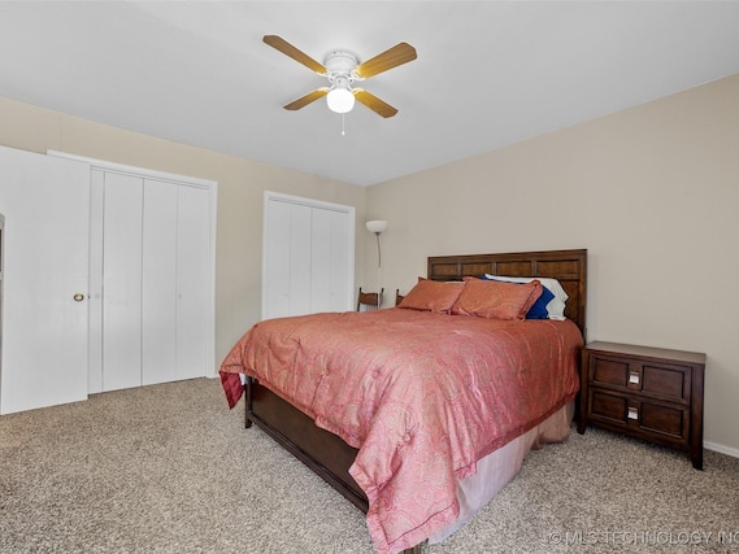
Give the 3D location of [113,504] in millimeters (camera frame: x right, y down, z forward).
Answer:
(-1229, 1092, 1668)

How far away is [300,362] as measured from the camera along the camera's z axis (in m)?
1.90

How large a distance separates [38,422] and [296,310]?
2579 millimetres

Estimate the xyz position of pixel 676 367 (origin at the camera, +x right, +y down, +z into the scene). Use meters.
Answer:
(1.86, 0.55, 2.09)

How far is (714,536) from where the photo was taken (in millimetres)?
1484

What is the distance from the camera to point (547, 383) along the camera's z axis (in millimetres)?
2152

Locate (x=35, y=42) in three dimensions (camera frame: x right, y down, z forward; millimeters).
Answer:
(-1963, -1381, 2046)

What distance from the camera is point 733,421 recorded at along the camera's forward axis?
2.22 meters

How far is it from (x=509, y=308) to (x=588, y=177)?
136 cm

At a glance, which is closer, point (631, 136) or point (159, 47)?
point (159, 47)

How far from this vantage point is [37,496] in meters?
1.72

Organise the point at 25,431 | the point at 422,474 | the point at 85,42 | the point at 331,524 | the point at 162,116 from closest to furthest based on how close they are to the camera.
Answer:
1. the point at 422,474
2. the point at 331,524
3. the point at 85,42
4. the point at 25,431
5. the point at 162,116

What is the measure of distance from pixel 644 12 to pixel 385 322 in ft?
7.20

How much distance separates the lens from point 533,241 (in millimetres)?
3236

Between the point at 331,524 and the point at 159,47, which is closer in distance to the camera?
the point at 331,524

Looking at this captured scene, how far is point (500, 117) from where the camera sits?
286cm

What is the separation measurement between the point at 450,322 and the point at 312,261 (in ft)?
8.79

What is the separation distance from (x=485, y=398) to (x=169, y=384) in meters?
3.25

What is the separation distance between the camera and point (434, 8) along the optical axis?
172 centimetres

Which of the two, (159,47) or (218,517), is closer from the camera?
(218,517)

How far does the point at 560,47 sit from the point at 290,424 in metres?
2.71

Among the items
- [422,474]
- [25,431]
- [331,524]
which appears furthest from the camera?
[25,431]

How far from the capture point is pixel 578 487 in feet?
5.99
